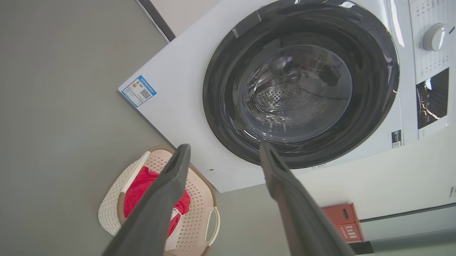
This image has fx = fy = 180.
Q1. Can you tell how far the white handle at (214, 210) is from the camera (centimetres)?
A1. 55.9

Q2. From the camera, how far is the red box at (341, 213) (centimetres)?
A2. 140.2

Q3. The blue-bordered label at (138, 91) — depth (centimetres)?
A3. 57.0

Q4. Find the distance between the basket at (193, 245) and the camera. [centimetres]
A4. 49.0

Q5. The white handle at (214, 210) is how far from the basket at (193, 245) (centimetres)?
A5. 11.2

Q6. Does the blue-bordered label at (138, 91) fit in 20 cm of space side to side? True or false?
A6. true

